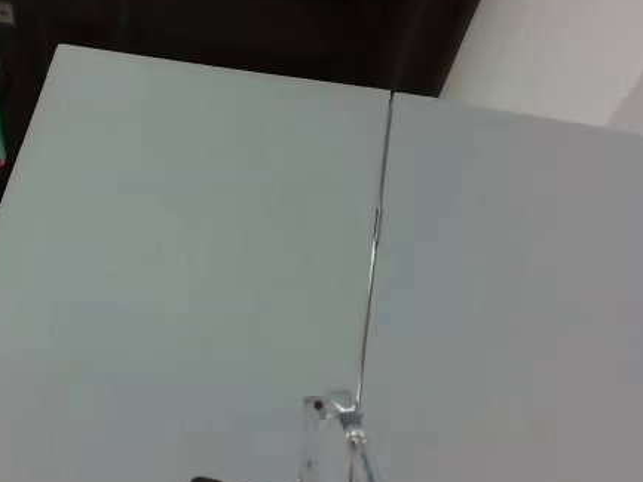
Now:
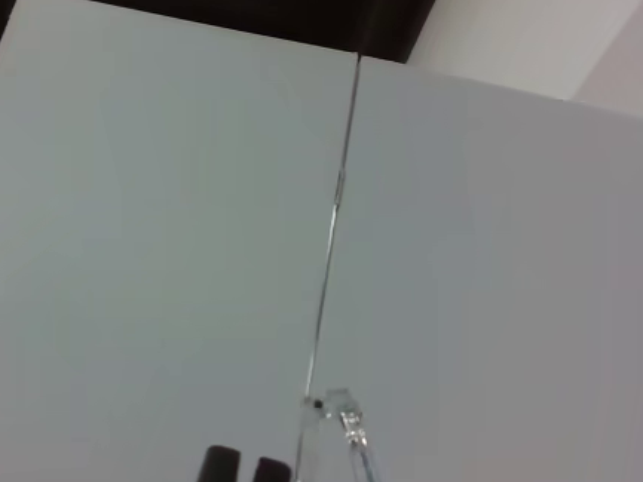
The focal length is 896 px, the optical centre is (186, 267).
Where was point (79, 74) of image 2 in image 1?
[116, 126]
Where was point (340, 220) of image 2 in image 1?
[379, 256]
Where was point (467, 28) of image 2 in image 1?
[501, 55]
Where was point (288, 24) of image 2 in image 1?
[321, 58]
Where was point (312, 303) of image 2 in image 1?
[355, 341]
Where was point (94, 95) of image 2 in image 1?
[131, 145]
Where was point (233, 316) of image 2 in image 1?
[276, 358]
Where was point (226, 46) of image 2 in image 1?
[258, 91]
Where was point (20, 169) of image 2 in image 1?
[61, 221]
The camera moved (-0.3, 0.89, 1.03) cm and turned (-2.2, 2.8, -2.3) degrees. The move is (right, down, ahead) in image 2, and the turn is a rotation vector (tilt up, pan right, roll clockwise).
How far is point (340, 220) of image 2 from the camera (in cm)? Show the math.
Match in image 1: (379, 256)
Lens distortion: small
With the camera's turn undone = (379, 256) rotated by (2.2, -2.8, 2.3) degrees = (335, 229)
Shift in y = 229 - 220 = 9 px, too small to triangulate
Estimated depth ~ 88.2 cm
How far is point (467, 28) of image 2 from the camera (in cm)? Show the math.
Match in image 1: (501, 55)
Lens distortion: small
With the camera's turn undone = (501, 55) rotated by (2.2, -2.8, 2.3) degrees = (464, 34)
Shift in y = 34 - 28 = 6 px, too small to triangulate
Estimated depth ~ 225.6 cm
